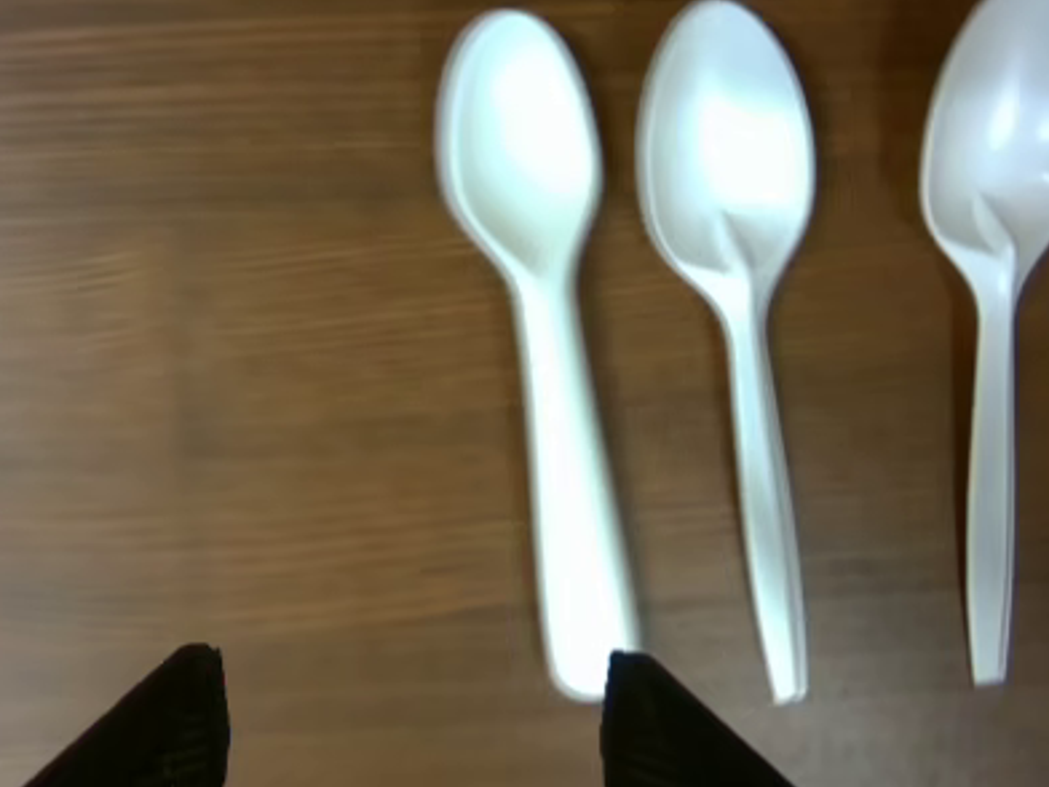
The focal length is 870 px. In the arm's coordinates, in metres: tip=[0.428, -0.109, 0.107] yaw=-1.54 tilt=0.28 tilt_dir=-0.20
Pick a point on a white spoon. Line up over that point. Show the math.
White spoon: pixel (726, 129)
Going straight down, the gripper lands at: (381, 445)
Offset right in the image: about 0.072 m
Offset up in the image: about 0.072 m
Image right, in the arm's axes = (cos(yaw), sin(yaw)) = (cos(-1.54), sin(-1.54)) = (0.031, -1.000)
Image up, in the arm's axes = (-sin(yaw), cos(yaw)) = (1.000, 0.031)
Move = offset right * image right + offset up * image up = 0.072 * (0.031, -1.000) + 0.072 * (1.000, 0.031) = (0.074, -0.070) m
Goal = tip + move = (0.428, -0.109) + (0.074, -0.070) = (0.502, -0.179) m
Length of the move = sqrt(0.074^2 + (-0.070)^2) = 0.102 m
Lined up already (within 0.02 m)? 0.102 >= 0.02, so no
